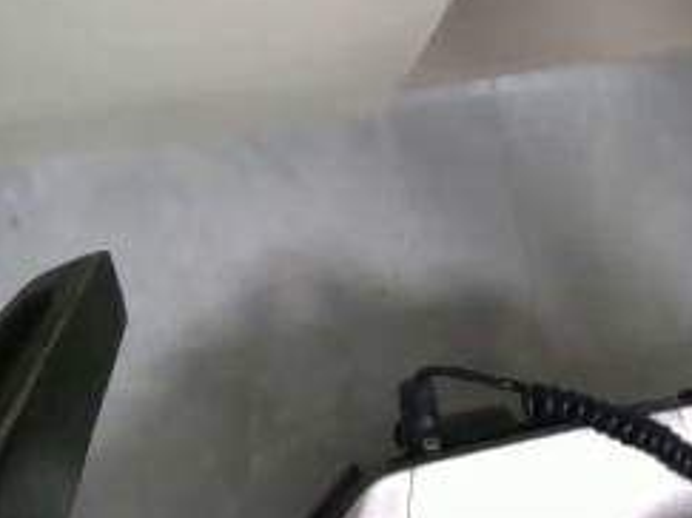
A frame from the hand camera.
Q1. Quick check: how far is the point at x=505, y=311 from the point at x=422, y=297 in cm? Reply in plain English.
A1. The segment joining the point at x=505, y=311 and the point at x=422, y=297 has a length of 7.2 centimetres.

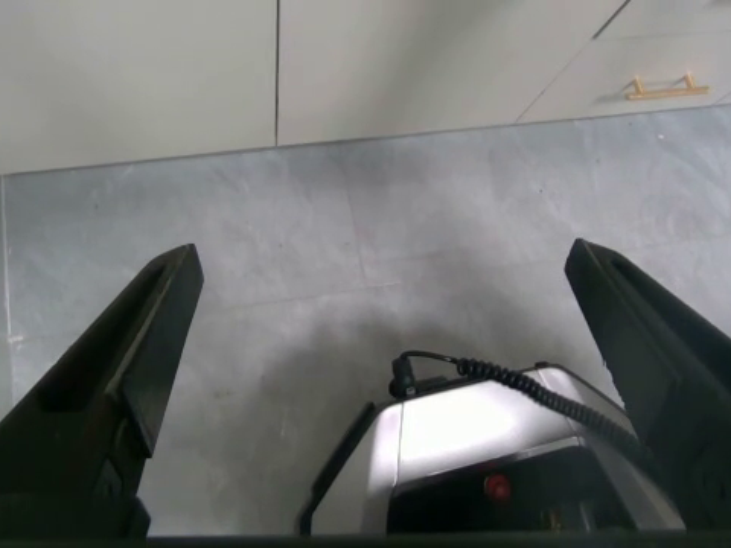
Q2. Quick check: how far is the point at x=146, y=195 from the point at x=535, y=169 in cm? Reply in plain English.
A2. The segment joining the point at x=146, y=195 and the point at x=535, y=169 has a length of 67.9 centimetres.

